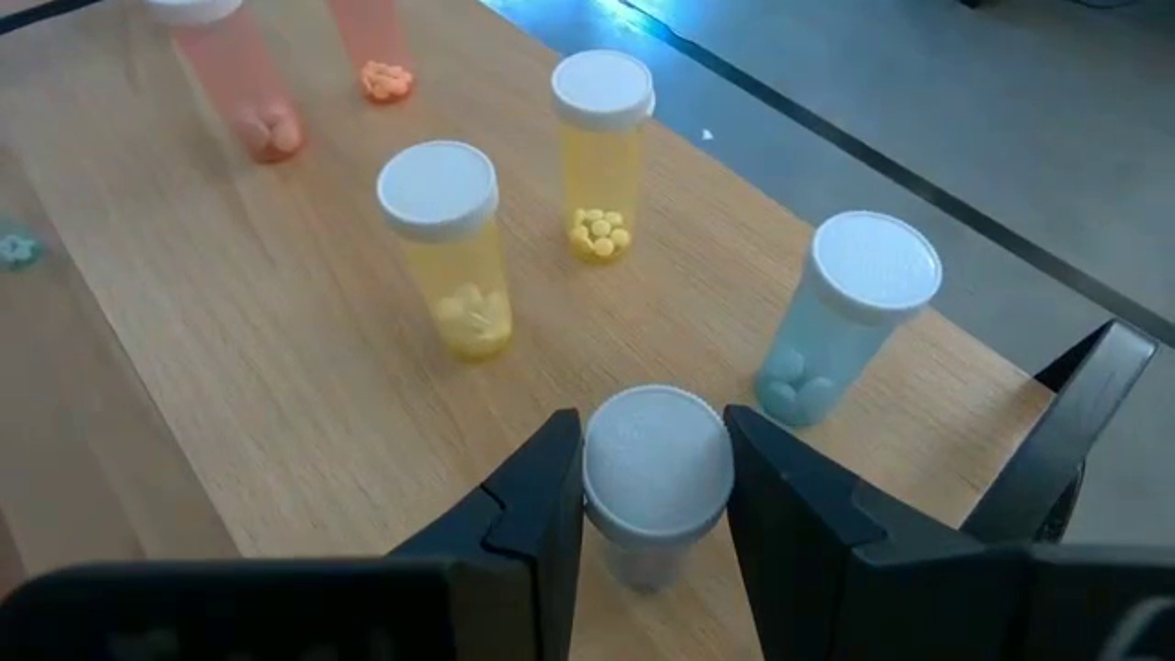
Would you mind estimating how wide the white cap at column 437, row 177 is? In cm, please.
Answer: around 2.6 cm
Please report the distance between the lens and the white cap at column 437, row 177. In cm, please.
Answer: around 13.2 cm
If I drew a straight line from the white cap at column 437, row 177 to the pink bottle at column 263, row 103, how long would it be? In cm, please.
Answer: around 12.1 cm
Tell me the distance from the camera to the pink bottle at column 263, row 103. In cm, please.
Answer: around 20.8 cm
